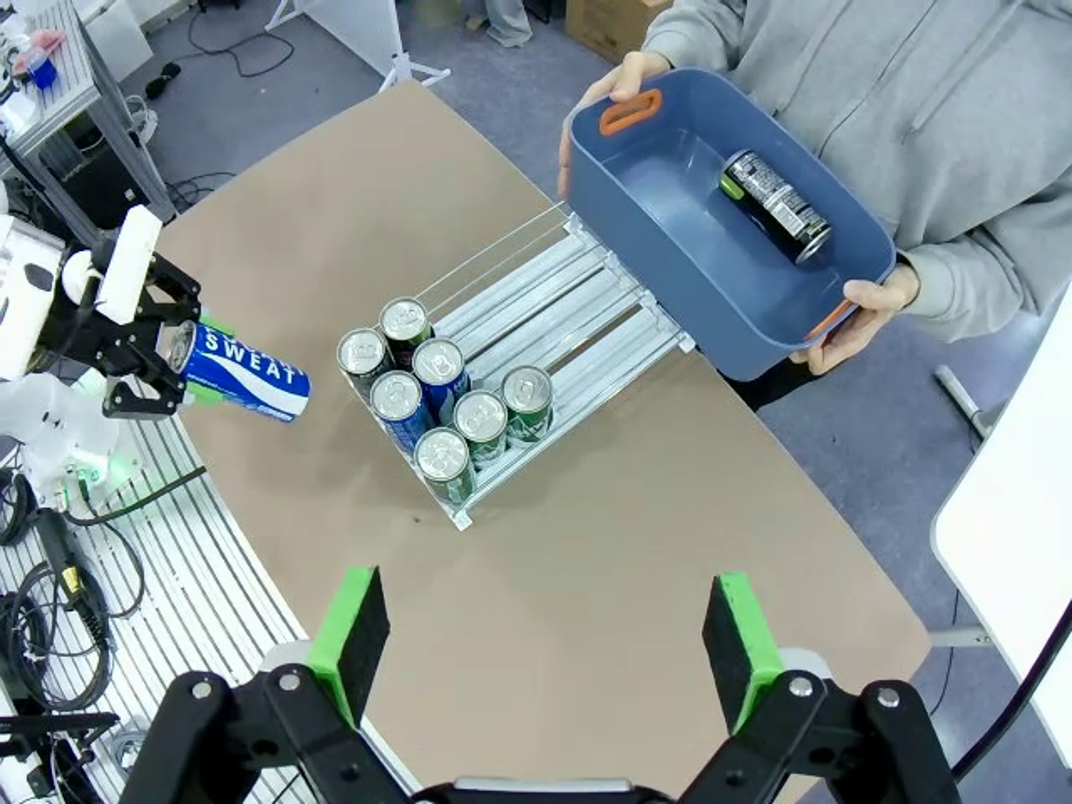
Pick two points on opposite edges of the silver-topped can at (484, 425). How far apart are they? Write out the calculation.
Real size ≈ 4.5 cm
Opposite edges: (465, 435), (507, 414)
Apparent size = √((507 − 465)² + (435 − 414)²) = 47 px
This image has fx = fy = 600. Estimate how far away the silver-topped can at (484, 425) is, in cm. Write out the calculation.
Distance from the camera = focal length × real size / apparent size = 600 × 4.5 / 47 = 57.4 cm
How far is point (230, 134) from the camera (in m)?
1.95
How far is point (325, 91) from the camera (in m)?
2.02
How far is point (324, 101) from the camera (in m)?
2.00
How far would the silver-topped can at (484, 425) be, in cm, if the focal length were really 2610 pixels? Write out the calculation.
Distance from the camera = focal length × real size / apparent size = 2610 × 4.5 / 47 = 249.9 cm
